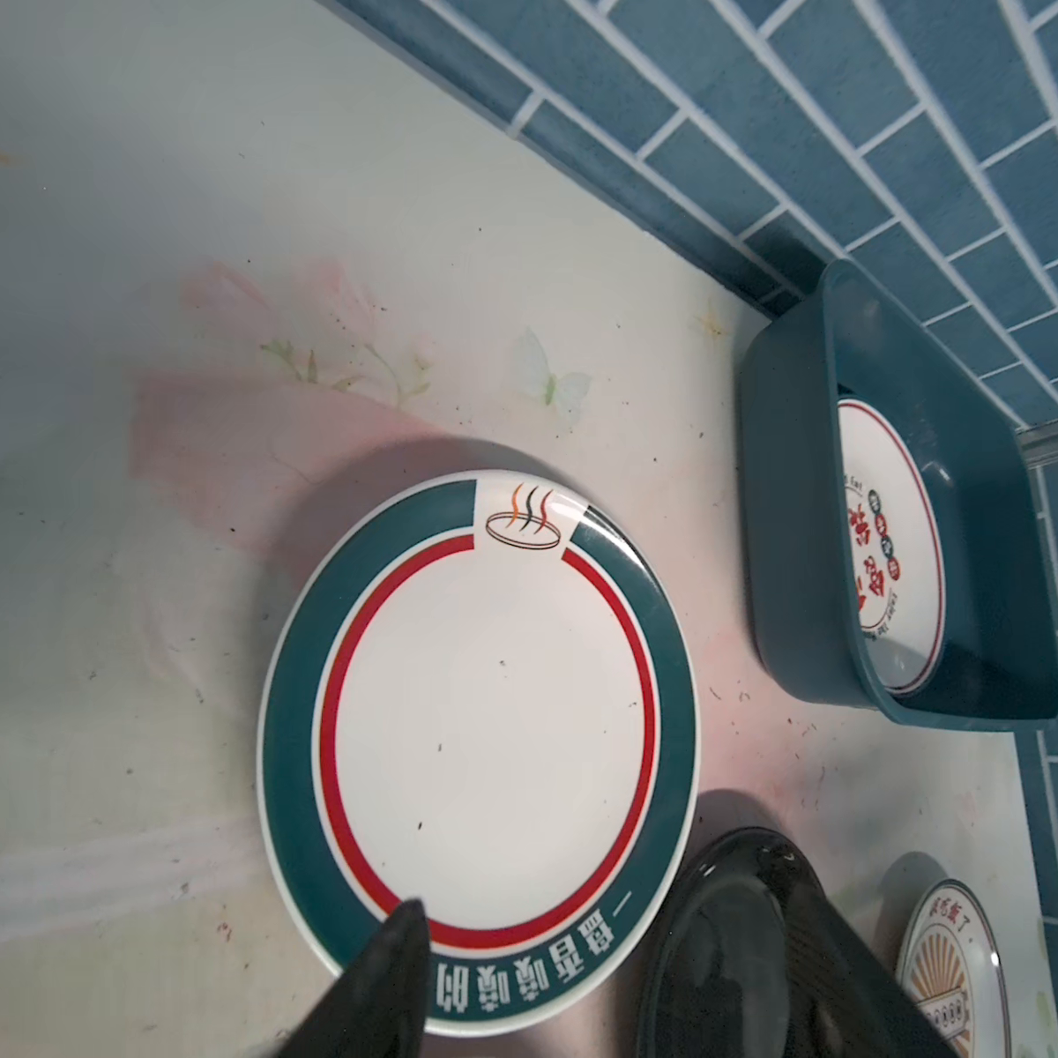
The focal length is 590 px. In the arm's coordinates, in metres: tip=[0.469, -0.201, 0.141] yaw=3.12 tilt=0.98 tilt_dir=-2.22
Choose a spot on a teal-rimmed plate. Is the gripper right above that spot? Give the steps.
Teal-rimmed plate: pixel (488, 724)
Where the gripper would land: (338, 846)
Error right in the image ≈ 0.053 m
Error up in the image ≈ 0.035 m
Image right, in the arm's axes = (cos(yaw), sin(yaw)) = (cos(3.12), sin(3.12)) = (-1.000, 0.022)
Image up, in the arm's axes = (-sin(yaw), cos(yaw)) = (-0.022, -1.000)
Move = error right × image right + error up × image up = 0.053 × (-1.000, 0.022) + 0.035 × (-0.022, -1.000) = (-0.054, -0.034) m
Target = tip + move = (0.469, -0.201) + (-0.054, -0.034) = (0.415, -0.235) m
Length of the move = √((-0.054)² + (-0.034)²) = 0.064 m
Lined up (within 0.02 m)? 0.064 ≥ 0.02, so no
